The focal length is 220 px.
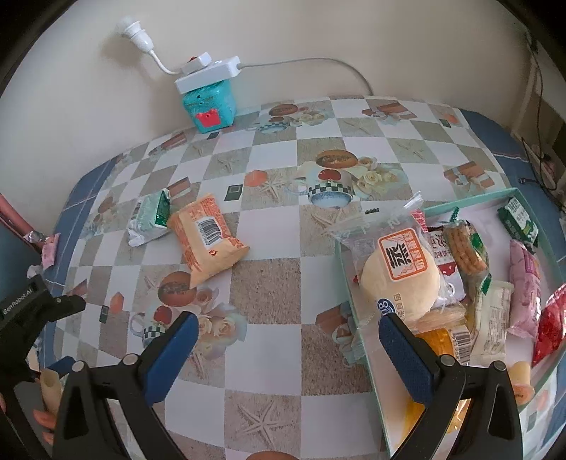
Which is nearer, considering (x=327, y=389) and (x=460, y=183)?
(x=327, y=389)

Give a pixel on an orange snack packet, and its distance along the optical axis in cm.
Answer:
(205,241), 19.0 cm

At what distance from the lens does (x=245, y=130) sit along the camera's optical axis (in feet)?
1.067

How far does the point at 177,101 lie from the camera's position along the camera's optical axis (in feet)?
1.093

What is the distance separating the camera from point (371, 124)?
28.5 cm

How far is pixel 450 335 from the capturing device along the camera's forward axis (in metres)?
0.109

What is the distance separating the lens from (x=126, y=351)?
0.589 ft

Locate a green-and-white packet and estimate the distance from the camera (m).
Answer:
[148,218], 0.227 m

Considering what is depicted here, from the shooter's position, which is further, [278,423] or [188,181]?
[188,181]

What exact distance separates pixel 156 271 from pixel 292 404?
201 millimetres

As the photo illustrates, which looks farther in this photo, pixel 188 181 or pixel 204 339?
pixel 188 181

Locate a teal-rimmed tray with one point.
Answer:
(472, 201)

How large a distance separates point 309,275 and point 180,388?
166mm

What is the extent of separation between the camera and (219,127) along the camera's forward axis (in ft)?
1.126

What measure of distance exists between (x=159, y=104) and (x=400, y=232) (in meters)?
0.503

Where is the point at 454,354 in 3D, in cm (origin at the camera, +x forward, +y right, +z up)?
(10.0, 11.1, -6.9)

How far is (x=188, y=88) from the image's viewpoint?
10.65 inches

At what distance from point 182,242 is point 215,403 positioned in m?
0.156

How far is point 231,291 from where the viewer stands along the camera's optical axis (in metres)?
0.197

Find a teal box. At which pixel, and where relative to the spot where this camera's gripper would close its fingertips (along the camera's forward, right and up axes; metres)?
(209, 104), offset (0.162, -0.132, 0.280)

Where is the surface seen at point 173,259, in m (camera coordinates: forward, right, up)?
(0.225, -0.129, -0.012)
